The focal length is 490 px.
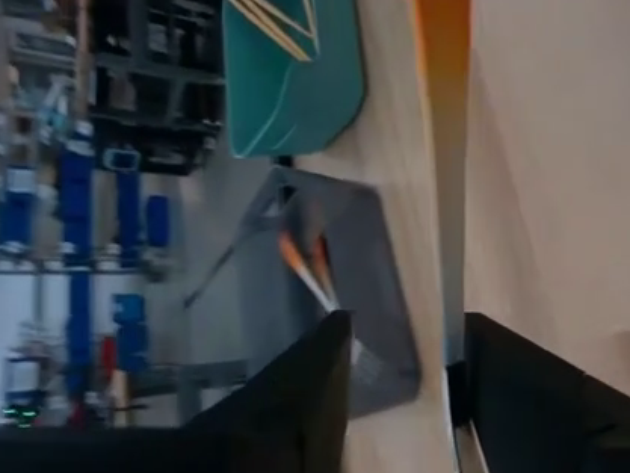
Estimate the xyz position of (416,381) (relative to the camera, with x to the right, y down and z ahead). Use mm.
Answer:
(71, 102, 334)

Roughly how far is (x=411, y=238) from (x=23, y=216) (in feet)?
17.269

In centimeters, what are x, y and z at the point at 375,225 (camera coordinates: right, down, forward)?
(4.8, -0.8, 37.8)

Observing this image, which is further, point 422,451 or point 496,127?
point 422,451

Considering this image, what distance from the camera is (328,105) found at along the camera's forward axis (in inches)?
15.90

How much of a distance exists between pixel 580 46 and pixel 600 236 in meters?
0.096

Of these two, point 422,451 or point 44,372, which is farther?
point 44,372

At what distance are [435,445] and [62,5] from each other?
4.059 m

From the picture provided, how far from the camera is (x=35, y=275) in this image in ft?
15.638

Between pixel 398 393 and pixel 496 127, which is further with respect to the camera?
pixel 398 393

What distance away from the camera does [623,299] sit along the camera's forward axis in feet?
0.679

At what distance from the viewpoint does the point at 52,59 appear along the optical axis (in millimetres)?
4269

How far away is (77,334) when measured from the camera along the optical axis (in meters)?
4.660

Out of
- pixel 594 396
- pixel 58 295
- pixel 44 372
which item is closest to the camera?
pixel 594 396

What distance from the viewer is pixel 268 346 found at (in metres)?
0.451

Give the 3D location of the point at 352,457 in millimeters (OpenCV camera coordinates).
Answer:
(34, 195, 423)

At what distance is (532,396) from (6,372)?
199.01 inches

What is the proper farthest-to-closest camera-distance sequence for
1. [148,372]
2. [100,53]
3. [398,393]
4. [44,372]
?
[44,372] → [100,53] → [148,372] → [398,393]

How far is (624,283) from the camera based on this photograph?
0.207 metres

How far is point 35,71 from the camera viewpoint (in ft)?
14.232

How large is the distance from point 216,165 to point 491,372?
408.5 cm

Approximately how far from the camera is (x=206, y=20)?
12.484 feet

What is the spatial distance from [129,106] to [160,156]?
0.506m
